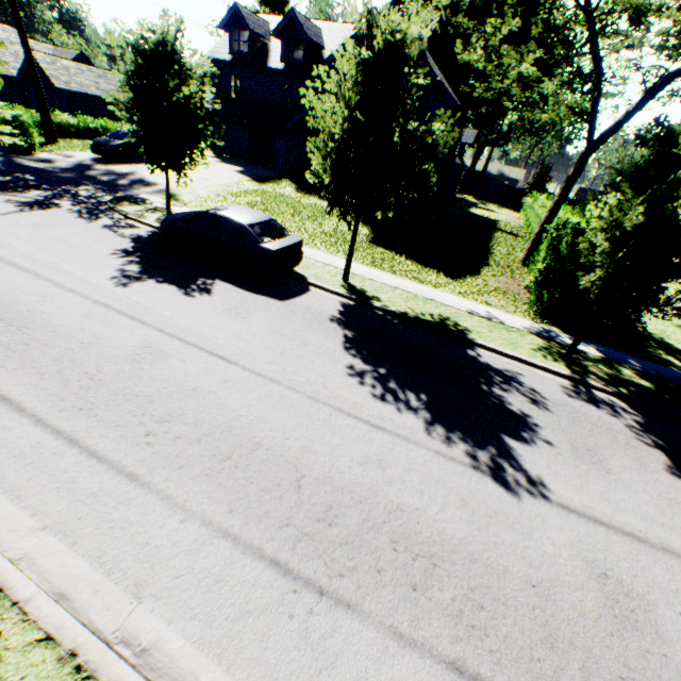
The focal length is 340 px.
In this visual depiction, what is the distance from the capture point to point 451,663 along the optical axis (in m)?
3.31

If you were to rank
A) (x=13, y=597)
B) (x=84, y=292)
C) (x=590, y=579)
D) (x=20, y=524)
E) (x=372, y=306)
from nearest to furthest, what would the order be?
(x=13, y=597)
(x=20, y=524)
(x=590, y=579)
(x=84, y=292)
(x=372, y=306)

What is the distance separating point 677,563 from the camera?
473 cm

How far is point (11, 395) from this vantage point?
5.04 metres

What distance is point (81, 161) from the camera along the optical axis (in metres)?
20.5

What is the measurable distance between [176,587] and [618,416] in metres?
9.11

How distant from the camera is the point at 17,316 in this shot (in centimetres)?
667

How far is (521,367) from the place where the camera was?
8898mm

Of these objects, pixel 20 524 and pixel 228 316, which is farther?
pixel 228 316

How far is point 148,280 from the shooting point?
9062 mm

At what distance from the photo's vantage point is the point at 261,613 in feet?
11.1

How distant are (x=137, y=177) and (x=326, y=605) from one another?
23.1 metres

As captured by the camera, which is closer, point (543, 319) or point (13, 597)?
point (13, 597)

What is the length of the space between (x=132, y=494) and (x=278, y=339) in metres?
4.22

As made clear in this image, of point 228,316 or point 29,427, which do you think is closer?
point 29,427

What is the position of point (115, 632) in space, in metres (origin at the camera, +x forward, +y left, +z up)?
(3.05, 2.02, -2.62)

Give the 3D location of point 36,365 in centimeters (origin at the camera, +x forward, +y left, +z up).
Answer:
(565, 504, -42)

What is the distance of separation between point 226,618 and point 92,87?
44791mm

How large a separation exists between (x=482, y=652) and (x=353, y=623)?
133 centimetres

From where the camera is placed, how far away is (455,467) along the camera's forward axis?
547 cm

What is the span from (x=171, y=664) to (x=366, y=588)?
1915 millimetres

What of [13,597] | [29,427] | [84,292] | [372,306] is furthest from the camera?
[372,306]

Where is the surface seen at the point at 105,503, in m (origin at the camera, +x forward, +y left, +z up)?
(3.98, 2.74, -1.91)
